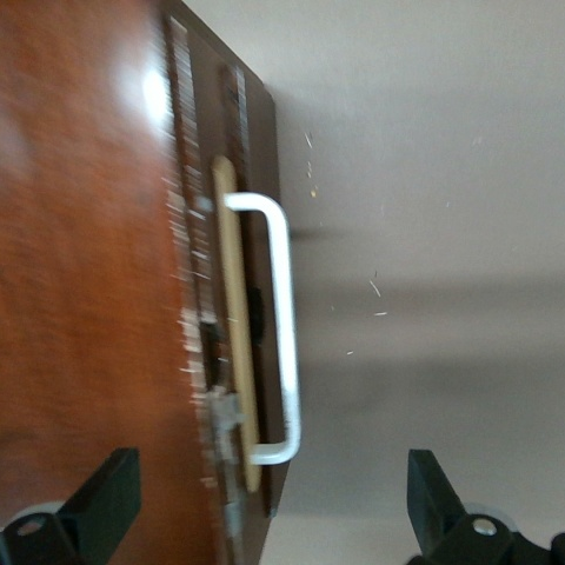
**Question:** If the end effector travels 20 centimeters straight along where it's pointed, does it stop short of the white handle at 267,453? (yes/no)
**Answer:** No.

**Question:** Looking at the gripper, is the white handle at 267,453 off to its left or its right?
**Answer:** Left.

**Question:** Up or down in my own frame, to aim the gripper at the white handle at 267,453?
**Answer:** Down.

